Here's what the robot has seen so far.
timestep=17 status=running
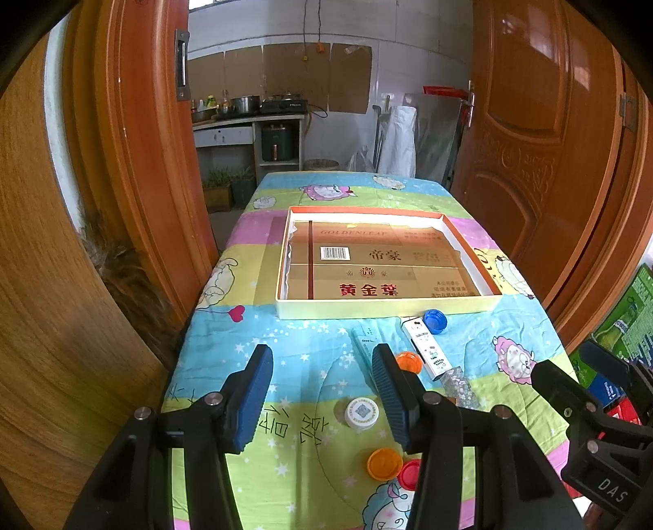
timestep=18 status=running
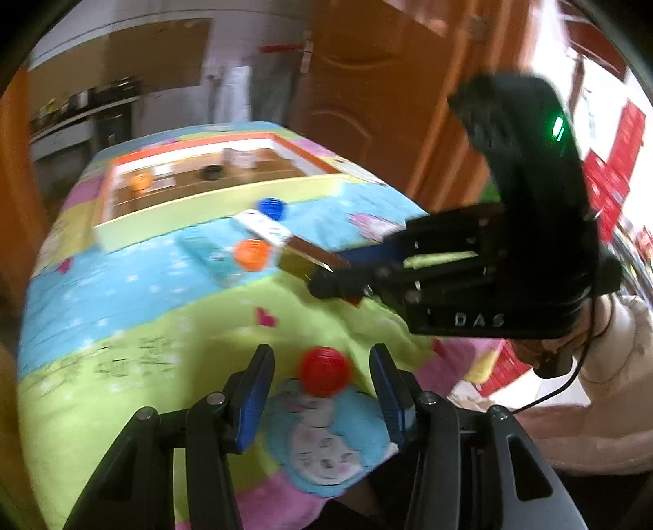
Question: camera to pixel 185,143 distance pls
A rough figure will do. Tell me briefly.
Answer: The depth of pixel 185,143 is 1 ft.

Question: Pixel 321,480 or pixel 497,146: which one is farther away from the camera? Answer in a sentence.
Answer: Between pixel 321,480 and pixel 497,146, the one lying at greater depth is pixel 321,480.

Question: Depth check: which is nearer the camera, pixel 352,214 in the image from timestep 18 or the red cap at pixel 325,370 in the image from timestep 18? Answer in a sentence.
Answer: For pixel 352,214 in the image from timestep 18 versus the red cap at pixel 325,370 in the image from timestep 18, closer to the camera is the red cap at pixel 325,370 in the image from timestep 18.

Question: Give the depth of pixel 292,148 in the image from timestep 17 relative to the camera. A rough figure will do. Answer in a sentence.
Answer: The distance from the camera to pixel 292,148 in the image from timestep 17 is 5 ft.

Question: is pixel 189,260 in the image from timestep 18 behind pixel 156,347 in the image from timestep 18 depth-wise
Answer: Yes

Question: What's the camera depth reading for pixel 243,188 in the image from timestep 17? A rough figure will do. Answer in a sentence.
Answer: The distance between the camera and pixel 243,188 in the image from timestep 17 comes out to 6 ft.

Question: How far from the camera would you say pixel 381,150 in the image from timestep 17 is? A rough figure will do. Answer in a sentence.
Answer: The range from the camera to pixel 381,150 in the image from timestep 17 is 5 ft.

